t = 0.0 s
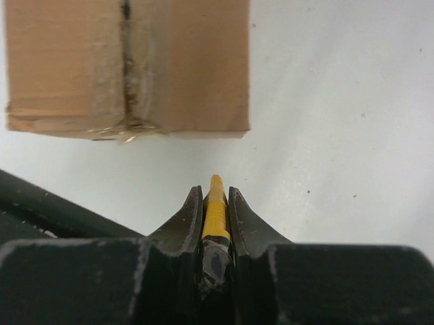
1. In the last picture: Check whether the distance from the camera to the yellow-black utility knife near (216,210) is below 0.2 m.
Yes.
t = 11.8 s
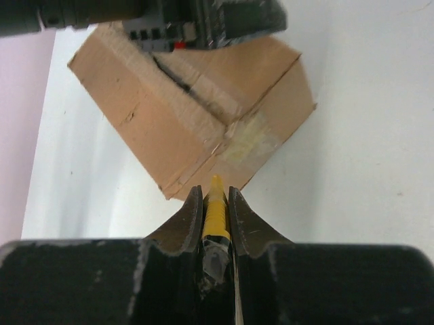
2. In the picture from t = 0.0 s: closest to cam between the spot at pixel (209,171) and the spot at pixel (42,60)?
The spot at pixel (42,60).
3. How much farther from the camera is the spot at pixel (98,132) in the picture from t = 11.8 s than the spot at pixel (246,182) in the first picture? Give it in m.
0.226 m.
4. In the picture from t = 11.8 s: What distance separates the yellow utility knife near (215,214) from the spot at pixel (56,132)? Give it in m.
0.611 m.
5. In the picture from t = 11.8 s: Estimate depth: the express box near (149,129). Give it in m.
0.269 m.
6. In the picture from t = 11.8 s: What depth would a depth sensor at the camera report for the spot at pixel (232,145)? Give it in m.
0.233 m.
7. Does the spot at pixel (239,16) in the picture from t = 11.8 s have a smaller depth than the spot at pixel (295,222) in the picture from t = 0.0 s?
Yes.
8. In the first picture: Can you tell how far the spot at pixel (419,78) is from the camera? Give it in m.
0.263 m.
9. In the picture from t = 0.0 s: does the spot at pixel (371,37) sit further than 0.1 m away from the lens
Yes.
